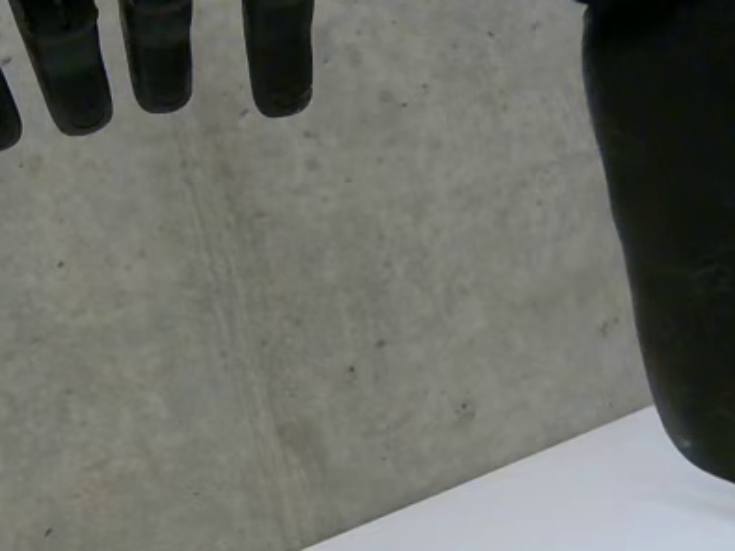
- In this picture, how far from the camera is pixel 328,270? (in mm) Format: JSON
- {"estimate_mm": 705}
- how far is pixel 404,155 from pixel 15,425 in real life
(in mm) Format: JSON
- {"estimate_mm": 442}
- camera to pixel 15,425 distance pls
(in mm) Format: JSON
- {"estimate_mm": 577}
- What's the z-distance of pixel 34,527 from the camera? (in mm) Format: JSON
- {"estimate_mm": 580}
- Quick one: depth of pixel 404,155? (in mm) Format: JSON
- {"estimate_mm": 745}
